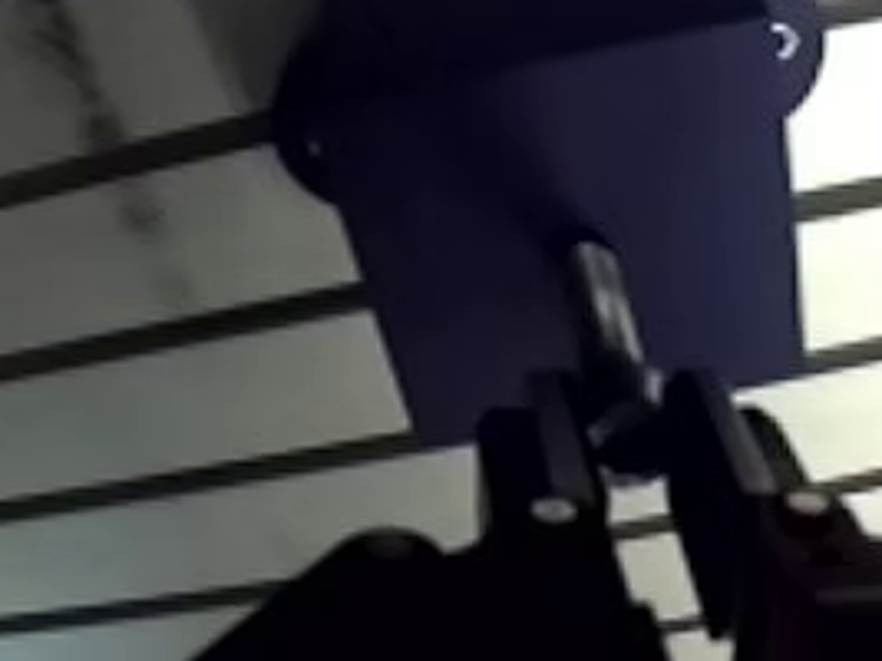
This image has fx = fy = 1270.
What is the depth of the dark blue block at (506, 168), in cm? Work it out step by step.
Real span ≈ 7.7 cm
Opposite edges: (325, 204), (792, 114)
Span in the image = sqrt((792 - 325)^2 + (204 - 114)^2) = 476 px
Depth = focal length * real span / span in the image = 1270 * 7.7 / 476 = 20.5 cm
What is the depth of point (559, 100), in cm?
19.4
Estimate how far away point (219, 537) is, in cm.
35.9
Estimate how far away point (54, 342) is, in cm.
31.4
